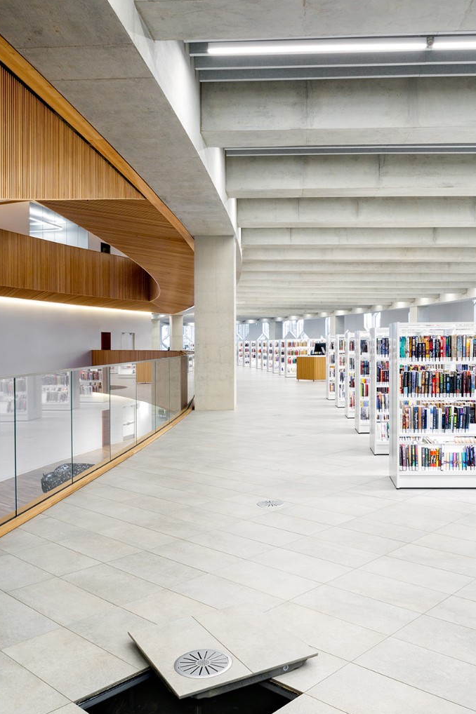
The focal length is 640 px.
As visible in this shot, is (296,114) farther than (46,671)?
Yes

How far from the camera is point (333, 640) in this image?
3.19 meters

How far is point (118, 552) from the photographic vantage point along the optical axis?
14.9 ft

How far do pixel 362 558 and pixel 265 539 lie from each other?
79cm

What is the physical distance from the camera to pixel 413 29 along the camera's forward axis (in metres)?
4.95

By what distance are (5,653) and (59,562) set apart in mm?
1231

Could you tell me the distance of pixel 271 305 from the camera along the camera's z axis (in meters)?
34.8

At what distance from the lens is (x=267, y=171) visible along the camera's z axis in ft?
33.1

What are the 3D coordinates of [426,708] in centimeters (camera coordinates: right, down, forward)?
(77, 143, 261)

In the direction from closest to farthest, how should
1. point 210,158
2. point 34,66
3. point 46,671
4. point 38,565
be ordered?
point 46,671, point 38,565, point 34,66, point 210,158

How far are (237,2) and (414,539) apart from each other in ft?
13.8

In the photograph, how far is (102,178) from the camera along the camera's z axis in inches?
316

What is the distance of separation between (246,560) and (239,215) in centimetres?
925

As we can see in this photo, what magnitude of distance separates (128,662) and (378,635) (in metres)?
1.24

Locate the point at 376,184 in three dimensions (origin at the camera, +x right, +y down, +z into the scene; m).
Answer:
(2.18, -2.73, 9.85)

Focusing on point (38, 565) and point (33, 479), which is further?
point (33, 479)

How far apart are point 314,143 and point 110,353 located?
48.9ft

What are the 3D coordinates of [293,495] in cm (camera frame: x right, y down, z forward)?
(54, 136, 627)

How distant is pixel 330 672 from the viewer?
2877 millimetres

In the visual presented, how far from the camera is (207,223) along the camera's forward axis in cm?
1182

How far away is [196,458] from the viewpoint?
8220 mm

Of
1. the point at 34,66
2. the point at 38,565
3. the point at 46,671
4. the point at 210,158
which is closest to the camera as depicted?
the point at 46,671

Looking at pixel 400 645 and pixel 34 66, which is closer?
pixel 400 645
